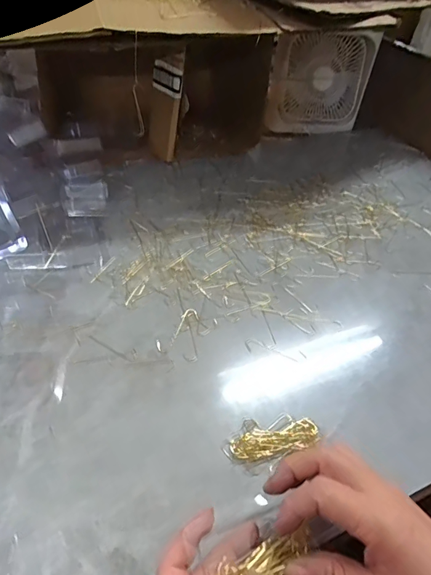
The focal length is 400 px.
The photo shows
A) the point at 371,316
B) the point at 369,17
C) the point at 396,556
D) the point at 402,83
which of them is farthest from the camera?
the point at 402,83

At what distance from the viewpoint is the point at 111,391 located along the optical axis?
36.1 centimetres

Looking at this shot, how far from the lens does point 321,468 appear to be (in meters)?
0.260

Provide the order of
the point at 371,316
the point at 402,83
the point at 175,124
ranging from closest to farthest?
the point at 371,316 → the point at 175,124 → the point at 402,83

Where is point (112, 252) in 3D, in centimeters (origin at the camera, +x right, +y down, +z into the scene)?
(-12.9, -4.4, 50.2)

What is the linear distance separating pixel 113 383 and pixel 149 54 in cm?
51.9

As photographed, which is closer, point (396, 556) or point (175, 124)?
point (396, 556)

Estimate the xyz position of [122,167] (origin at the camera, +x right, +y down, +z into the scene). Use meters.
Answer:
(-0.151, -0.194, 0.648)

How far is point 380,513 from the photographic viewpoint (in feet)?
0.766

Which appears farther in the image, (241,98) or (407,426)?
(241,98)

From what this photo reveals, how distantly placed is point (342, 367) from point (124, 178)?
43.3 centimetres

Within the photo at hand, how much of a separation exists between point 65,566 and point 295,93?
86.1cm

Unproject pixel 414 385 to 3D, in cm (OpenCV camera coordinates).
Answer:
(19.8, 9.8, 40.0)

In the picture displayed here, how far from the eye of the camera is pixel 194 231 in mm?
548

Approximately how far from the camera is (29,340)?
0.395m

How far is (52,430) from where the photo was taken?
0.334 meters

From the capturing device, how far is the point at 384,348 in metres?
0.424

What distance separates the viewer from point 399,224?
615mm

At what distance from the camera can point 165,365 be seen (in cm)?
39.1

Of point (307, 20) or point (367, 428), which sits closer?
point (367, 428)

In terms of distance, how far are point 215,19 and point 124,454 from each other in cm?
50.0

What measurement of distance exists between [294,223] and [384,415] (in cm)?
30.8

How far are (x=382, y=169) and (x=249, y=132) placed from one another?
0.871 ft
